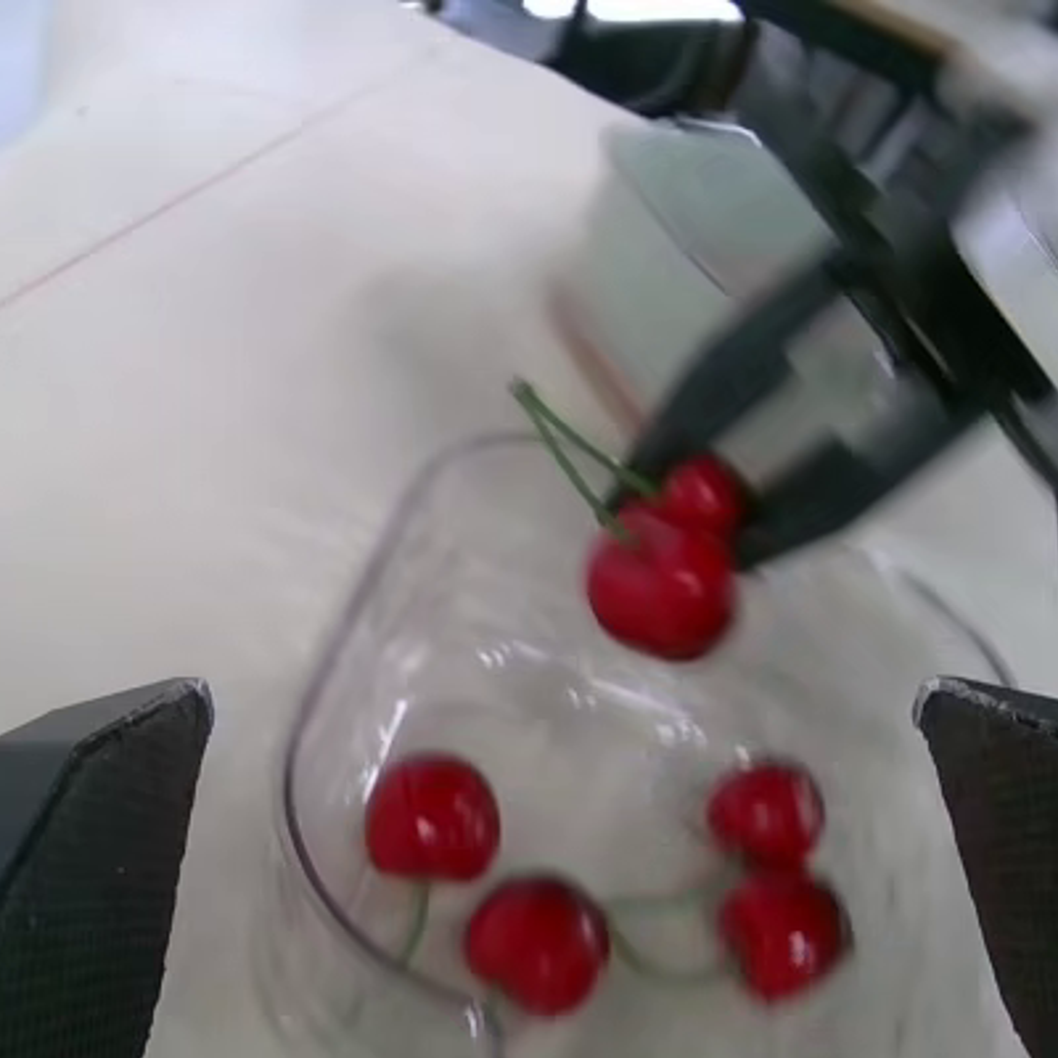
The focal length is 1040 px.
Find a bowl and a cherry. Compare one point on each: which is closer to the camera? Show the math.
Bowl: pixel (466, 649), depth ≈ 30.1 cm
Cherry: pixel (538, 940), depth ≈ 22.6 cm
Comparison: 22.6 < 30.1
Closer: cherry
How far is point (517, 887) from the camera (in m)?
0.23
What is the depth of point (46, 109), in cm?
44.8
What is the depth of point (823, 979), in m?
0.26
